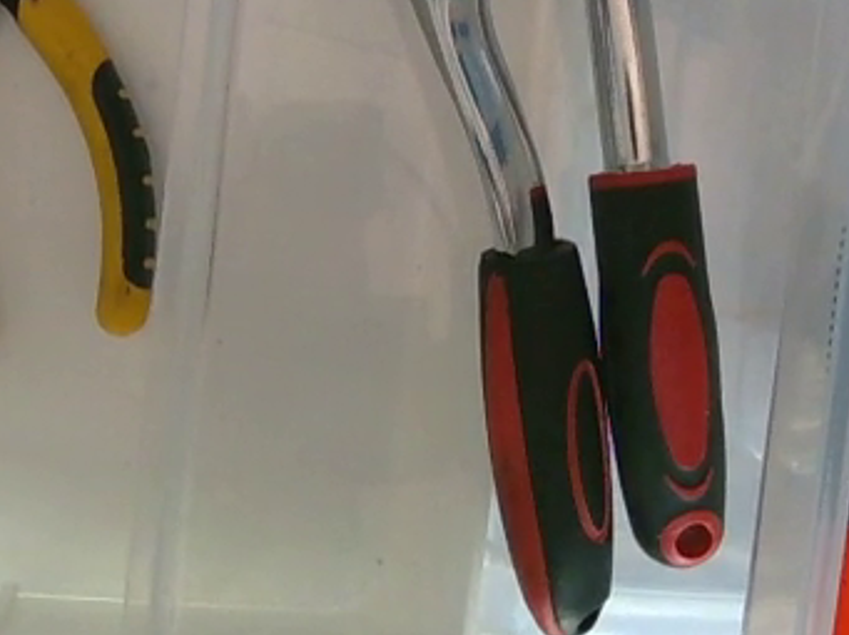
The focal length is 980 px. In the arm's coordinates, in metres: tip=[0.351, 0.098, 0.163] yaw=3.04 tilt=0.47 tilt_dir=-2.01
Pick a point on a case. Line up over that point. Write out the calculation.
Case: pixel (290, 362)
Where the gripper would land: (356, 334)
Offset right in the image: about -0.015 m
Offset up in the image: about -0.007 m
Image right, in the arm's axes = (cos(yaw), sin(yaw)) = (cos(3.04), sin(3.04)) = (-0.995, 0.101)
Image up, in the arm's axes = (-sin(yaw), cos(yaw)) = (-0.101, -0.995)
Move = offset right * image right + offset up * image up = -0.015 * (-0.995, 0.101) + (-0.007) * (-0.101, -0.995) = (0.016, 0.005) m
Target = tip + move = (0.351, 0.098) + (0.016, 0.005) = (0.367, 0.103) m
Length of the move = sqrt(0.016^2 + 0.005^2) = 0.017 m
Lined up already (within 0.02 m)? 0.017 < 0.02, so yes
